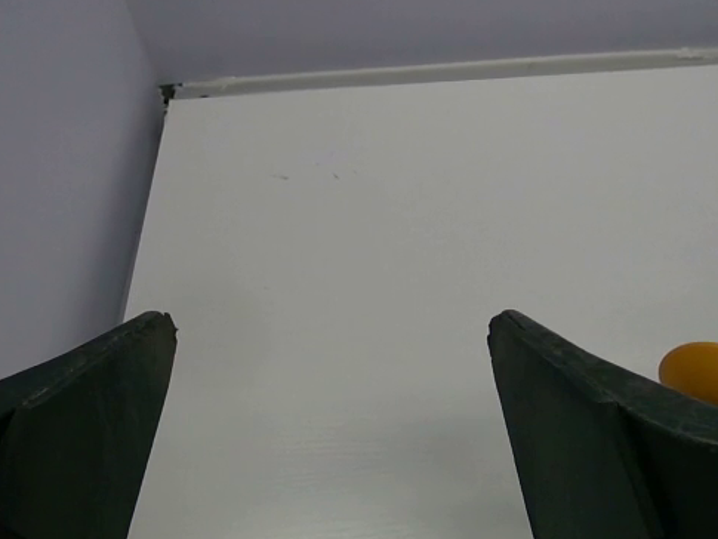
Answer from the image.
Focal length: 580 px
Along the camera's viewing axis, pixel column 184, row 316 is 19 in out.
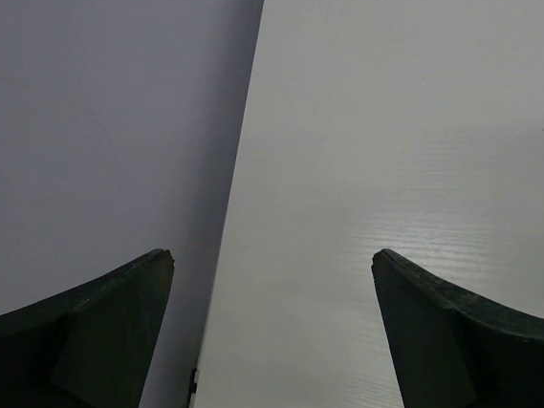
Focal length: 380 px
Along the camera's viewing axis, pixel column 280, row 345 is 11 in out.
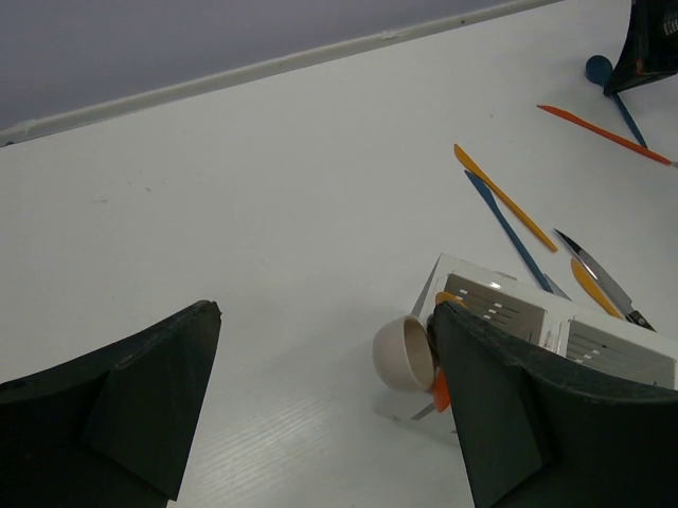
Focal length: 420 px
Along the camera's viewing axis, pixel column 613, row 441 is 2 in out.
